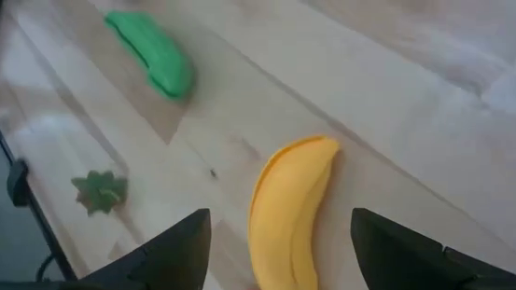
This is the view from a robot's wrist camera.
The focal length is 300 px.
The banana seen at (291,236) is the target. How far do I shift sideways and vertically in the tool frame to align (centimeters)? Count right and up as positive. [0.9, -2.9]
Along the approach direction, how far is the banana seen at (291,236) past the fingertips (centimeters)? 3.4
